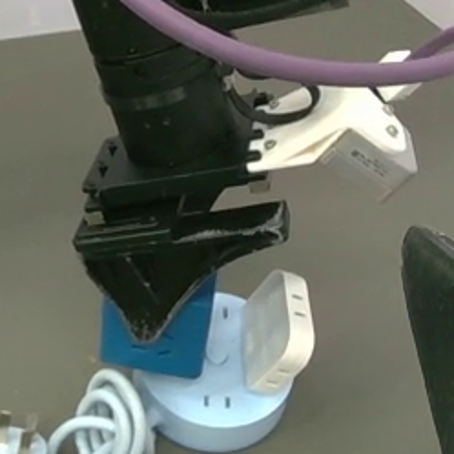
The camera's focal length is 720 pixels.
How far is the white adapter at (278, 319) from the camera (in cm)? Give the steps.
Real span ~ 7.1 cm
Edge pixels: (278, 270), (278, 389)
Span in the image = 389 - 270 = 119 px
Depth = focal length * real span / span in the image = 720 * 7.1 / 119 = 43.0 cm
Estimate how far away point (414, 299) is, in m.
0.142
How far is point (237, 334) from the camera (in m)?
0.459
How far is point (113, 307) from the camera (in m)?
0.392
